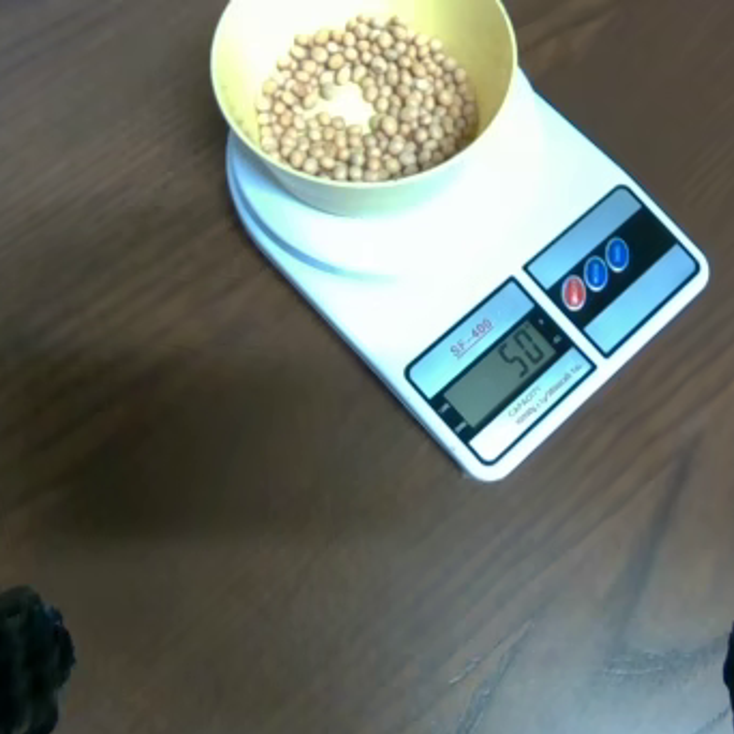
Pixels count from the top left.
[request] Could you estimate how far the pale-yellow bowl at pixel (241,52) is from the camera? Round it. Reply in plain English.
[reply] Looking through the camera, the pale-yellow bowl is about 0.28 metres away.
[request] How far forward must the end effector still travel before its fingertips come level with the white scale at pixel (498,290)? Round it. Reply in plain English.
[reply] The forward offset of the white scale from the gripper's fingertips along the tool axis is 0.23 metres.
[request] am i left of the white scale
[reply] Yes
[request] Is the closest approach of the TCP's axis to the pale-yellow bowl within 0.039 metres?
[reply] No
